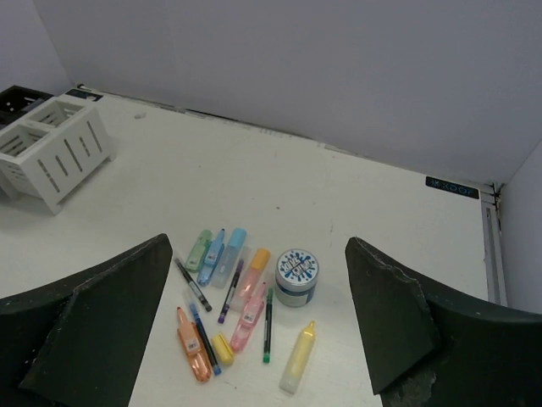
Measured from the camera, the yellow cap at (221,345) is 459 mm away.
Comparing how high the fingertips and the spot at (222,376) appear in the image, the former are higher.
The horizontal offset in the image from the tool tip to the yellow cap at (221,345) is 63 mm to the left.
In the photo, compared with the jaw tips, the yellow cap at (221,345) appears lower.
